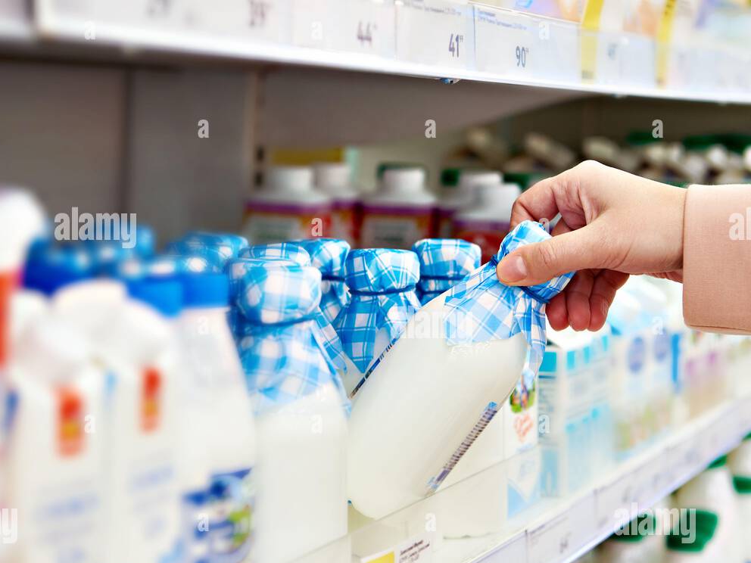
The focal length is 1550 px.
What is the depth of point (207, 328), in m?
0.796
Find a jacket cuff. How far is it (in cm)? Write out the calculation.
Location: (726, 259)
Edges: (724, 186), (730, 331)
Size in the image = sqrt((730 - 724)^2 + (331 - 186)^2) = 145 px
Actual size ≈ 10.1 cm
Depth = focal length * actual size / size in the image = 1550 * 10.1 / 145 = 108.0 cm
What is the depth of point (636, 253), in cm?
106.0
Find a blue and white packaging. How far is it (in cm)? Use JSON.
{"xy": [294, 448], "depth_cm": 86.5}
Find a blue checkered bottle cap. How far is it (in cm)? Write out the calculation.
Location: (503, 302)
Edges: (479, 341), (542, 228)
Size in the image = sqrt((542 - 479)^2 + (341 - 228)^2) = 129 px
Actual size ≈ 8.0 cm
Depth = focal length * actual size / size in the image = 1550 * 8.0 / 129 = 96.1 cm
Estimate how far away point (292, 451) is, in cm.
86.4
